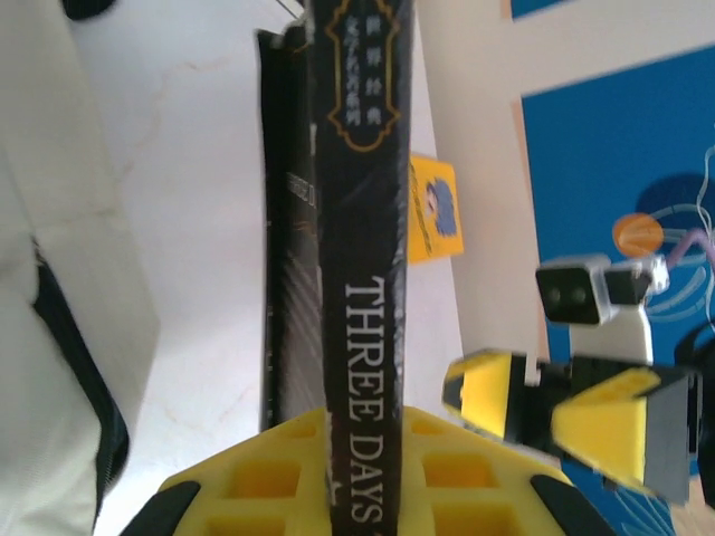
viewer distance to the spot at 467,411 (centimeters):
27.5
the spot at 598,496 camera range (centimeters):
67.3
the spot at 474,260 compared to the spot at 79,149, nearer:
spot at 79,149
